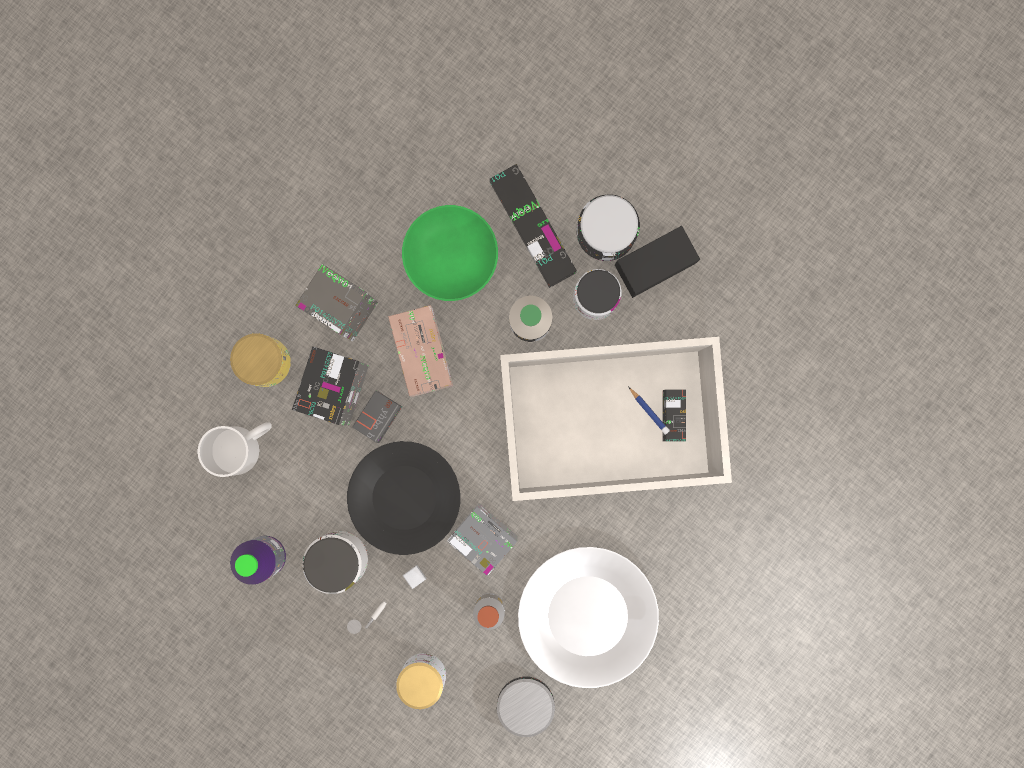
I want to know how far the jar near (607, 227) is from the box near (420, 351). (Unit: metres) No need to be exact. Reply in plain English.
~0.3m
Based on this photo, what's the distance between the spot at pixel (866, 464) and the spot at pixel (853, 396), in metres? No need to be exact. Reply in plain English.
Approximately 0.1m.
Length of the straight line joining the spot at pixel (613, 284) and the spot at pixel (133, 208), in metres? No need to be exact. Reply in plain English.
Close to 0.7m.
